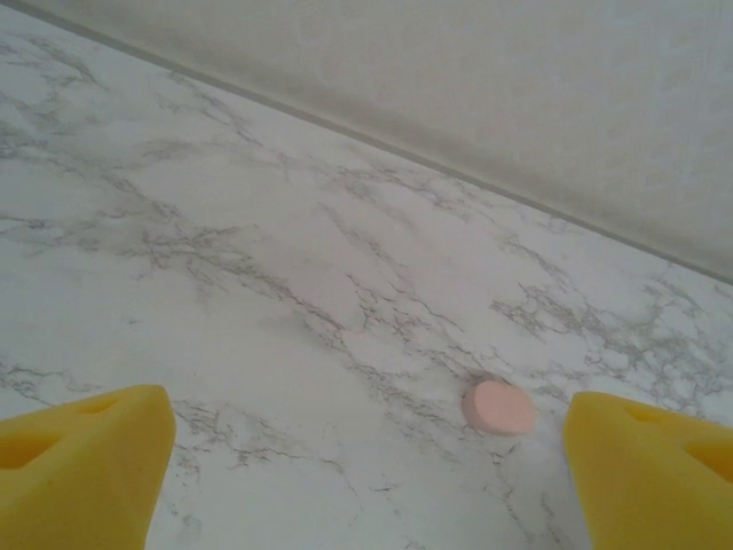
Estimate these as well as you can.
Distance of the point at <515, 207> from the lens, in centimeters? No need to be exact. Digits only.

55

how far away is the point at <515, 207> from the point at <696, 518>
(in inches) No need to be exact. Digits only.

21

